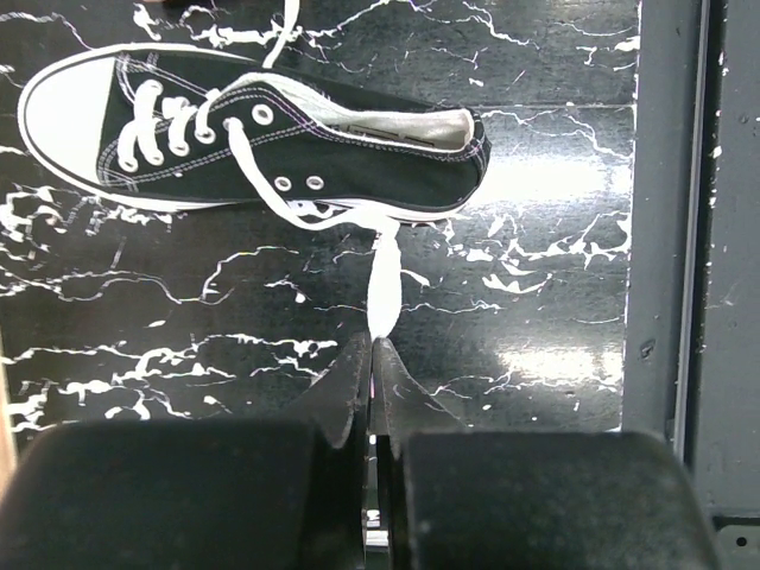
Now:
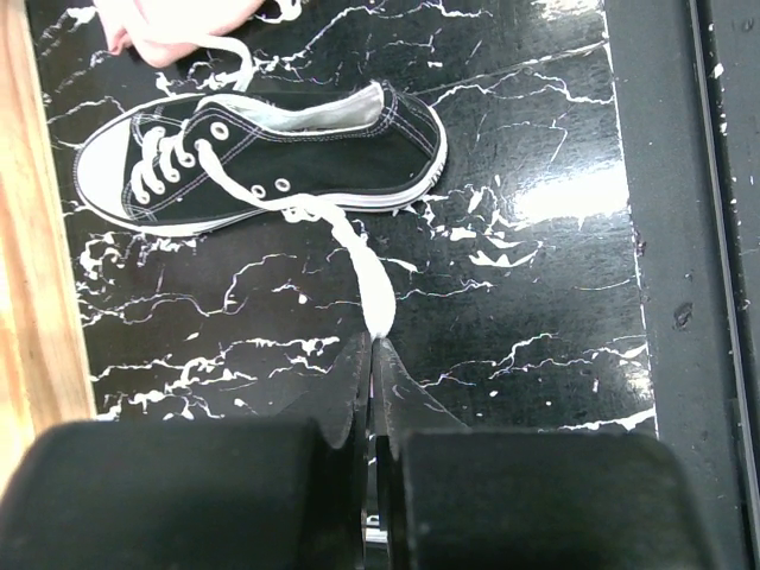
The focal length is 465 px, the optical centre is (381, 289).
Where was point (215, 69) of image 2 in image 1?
[219, 21]
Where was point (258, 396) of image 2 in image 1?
[234, 394]
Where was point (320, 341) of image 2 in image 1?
[314, 343]
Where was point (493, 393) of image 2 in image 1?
[486, 407]
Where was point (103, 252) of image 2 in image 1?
[35, 210]
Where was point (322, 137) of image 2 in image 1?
[382, 146]
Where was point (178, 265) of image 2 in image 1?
[145, 241]
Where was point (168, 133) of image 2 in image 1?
[168, 92]
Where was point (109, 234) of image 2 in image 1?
[46, 189]
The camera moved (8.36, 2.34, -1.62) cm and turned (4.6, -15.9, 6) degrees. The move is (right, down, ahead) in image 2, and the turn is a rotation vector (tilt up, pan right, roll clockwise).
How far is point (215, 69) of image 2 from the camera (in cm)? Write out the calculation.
Match in image 1: (219, 21)
Lens distortion: small
Corrected for the turn = (219, 21) rotated by (-4.6, 15.9, -6) degrees = (335, 93)
Disparity in x = 335 − 215 = 120 px
Pixels from centre = 335 − 381 = -46 px
Depth = (focal length × move right − pixels from centre × move ahead) ÷ disparity = (465 × 8.36 − (-46) × (-1.62)) ÷ 120 = (3887.4 − 74.52) ÷ 120 = 3812.88 ÷ 120 = 31.8 cm
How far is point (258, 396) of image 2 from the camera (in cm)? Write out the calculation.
Match in image 1: (234, 394)
Lens distortion: small
Corrected for the turn = (234, 394) rotated by (-4.6, 15.9, -6) degrees = (379, 437)
Disparity in x = 379 − 258 = 121 px
Pixels from centre = 379 − 381 = -2 px
Depth = (focal length × move right − pixels from centre × move ahead) ÷ disparity = (465 × 8.36 − (-2) × (-1.62)) ÷ 121 = (3887.4 − 3.24) ÷ 121 = 3884.16 ÷ 121 = 32.1 cm
